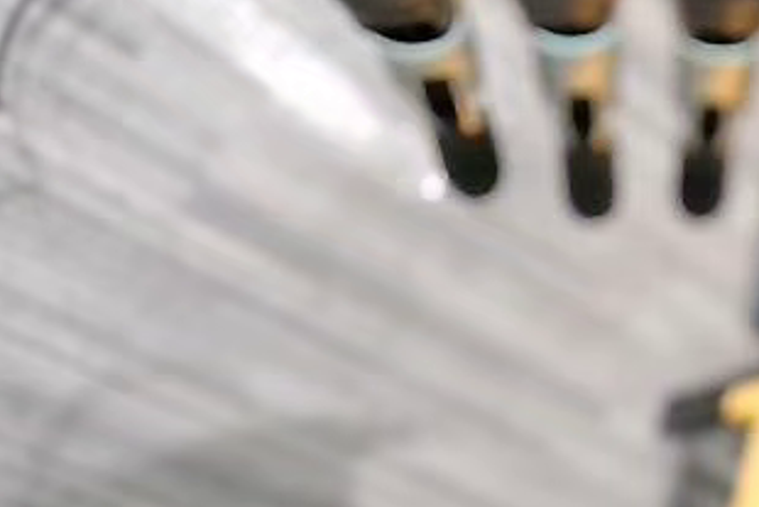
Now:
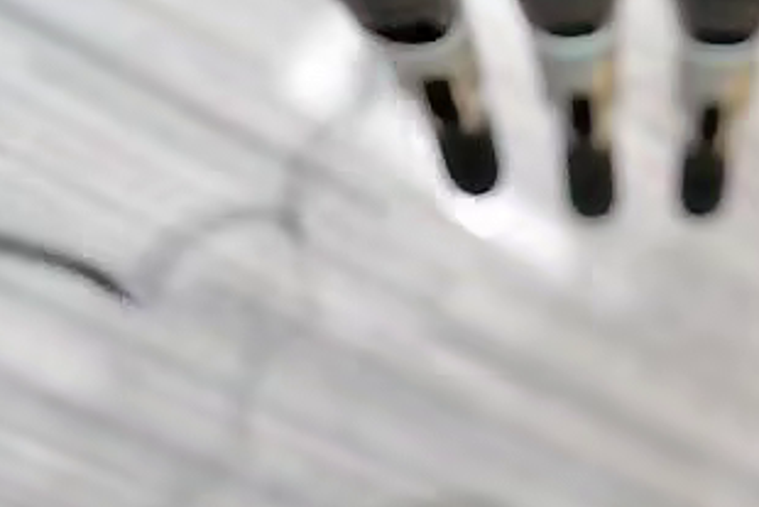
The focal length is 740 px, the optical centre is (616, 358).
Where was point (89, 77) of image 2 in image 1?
out of view
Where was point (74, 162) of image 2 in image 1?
out of view
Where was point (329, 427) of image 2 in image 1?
[56, 304]
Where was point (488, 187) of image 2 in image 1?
on the gripper
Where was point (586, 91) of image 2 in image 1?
on the gripper
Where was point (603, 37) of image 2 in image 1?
on the gripper
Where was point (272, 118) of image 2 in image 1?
out of view
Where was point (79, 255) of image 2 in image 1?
out of view
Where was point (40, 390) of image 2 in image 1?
out of view
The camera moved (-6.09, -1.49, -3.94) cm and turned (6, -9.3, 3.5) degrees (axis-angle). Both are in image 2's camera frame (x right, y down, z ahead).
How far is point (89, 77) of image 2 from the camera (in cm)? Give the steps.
In image 1: out of view, so can't triangulate
Depth by eye ≈ 60.0 cm
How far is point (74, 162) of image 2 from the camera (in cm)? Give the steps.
In image 1: out of view, so can't triangulate
Depth by eye ≈ 57.4 cm
